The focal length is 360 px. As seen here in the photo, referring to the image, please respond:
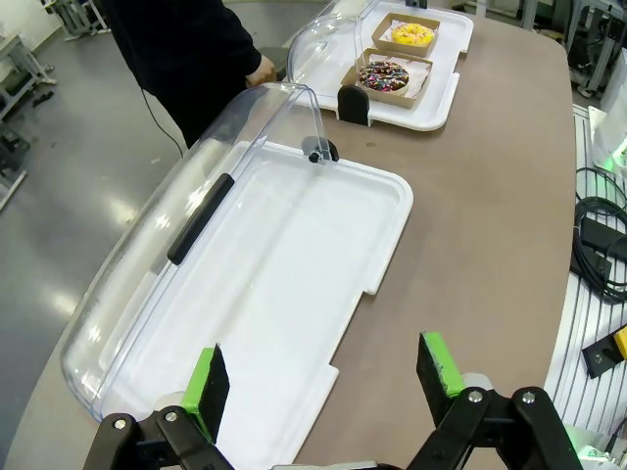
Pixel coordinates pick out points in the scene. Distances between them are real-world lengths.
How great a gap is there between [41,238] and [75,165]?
23.78 inches

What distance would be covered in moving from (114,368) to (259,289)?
0.777ft

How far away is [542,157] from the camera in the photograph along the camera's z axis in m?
0.507

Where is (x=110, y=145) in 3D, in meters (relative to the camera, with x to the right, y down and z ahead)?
(-1.435, -0.666, 2.177)

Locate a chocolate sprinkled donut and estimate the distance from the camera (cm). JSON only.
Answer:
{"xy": [382, 74], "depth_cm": 59.3}

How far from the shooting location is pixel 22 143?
7.972 feet

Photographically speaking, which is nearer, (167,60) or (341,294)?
(341,294)

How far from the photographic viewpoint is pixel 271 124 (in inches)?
13.81

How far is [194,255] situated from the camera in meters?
0.510

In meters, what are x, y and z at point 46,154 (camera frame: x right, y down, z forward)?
(-2.254, -0.720, 2.347)

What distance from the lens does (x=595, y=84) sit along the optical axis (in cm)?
153.3

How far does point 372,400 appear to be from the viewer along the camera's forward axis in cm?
38.4

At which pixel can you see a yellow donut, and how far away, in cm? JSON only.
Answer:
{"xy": [411, 33], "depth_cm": 66.5}

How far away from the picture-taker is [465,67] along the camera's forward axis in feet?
2.094

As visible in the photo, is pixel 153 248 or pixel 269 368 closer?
pixel 153 248

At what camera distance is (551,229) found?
17.56 inches

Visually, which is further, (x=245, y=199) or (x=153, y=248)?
(x=245, y=199)

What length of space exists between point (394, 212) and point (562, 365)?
0.409 meters

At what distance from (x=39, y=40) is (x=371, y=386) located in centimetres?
593.3
